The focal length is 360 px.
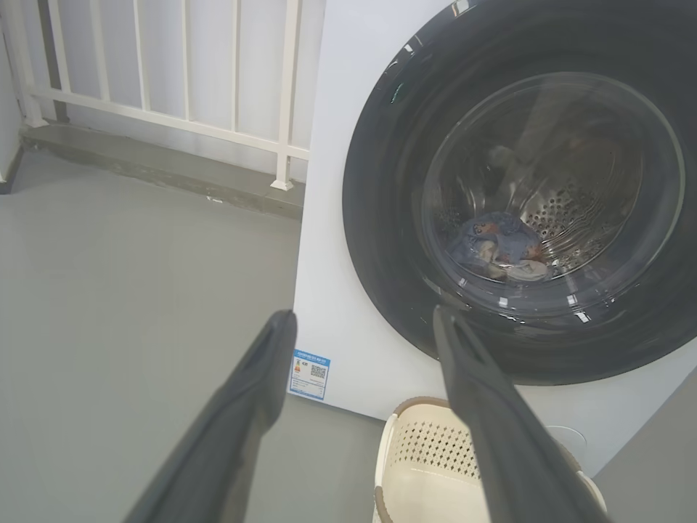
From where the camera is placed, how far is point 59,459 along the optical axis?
0.53m

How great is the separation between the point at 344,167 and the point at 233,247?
2.601 ft

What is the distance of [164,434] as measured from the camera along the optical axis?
0.58 metres

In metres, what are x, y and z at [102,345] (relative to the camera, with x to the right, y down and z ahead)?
(-0.494, 0.170, 0.733)

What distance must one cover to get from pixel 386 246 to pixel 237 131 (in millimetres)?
1138

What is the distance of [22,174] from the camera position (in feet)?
4.55

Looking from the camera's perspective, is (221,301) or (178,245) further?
(178,245)

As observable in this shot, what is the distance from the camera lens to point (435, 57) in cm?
35.5

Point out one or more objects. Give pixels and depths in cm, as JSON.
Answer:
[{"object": "white railing", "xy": [186, 73], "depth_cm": 130.4}]

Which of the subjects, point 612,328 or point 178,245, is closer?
point 612,328

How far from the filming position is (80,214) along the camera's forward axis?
119.2 centimetres

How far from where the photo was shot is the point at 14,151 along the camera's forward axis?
1.37m

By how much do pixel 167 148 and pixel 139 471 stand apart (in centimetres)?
140.3

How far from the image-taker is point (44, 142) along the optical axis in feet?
4.98

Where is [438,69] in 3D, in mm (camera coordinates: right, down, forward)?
(91, -194, 361)

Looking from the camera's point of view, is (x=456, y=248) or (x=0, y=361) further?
(x=0, y=361)

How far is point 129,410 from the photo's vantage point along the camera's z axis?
61.3cm

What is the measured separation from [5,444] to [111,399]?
147 millimetres
